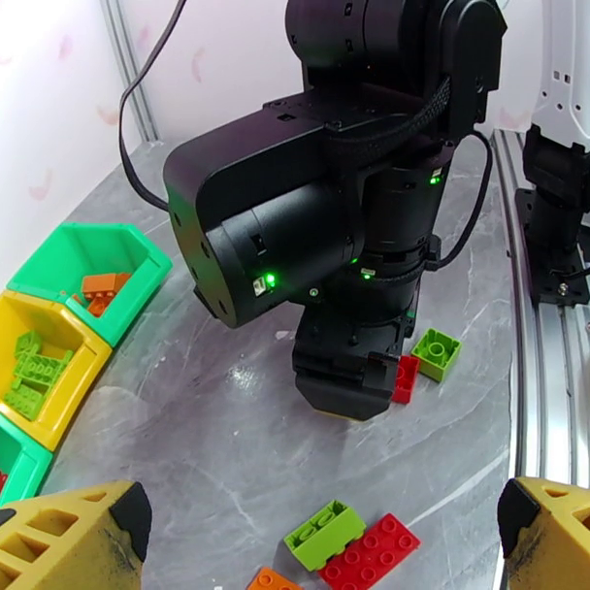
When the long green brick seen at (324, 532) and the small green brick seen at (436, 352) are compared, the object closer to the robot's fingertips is the long green brick.
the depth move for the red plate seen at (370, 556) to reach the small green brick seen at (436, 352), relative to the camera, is farther
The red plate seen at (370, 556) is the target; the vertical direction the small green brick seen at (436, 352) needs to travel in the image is down.
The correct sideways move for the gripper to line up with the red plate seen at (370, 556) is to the right.
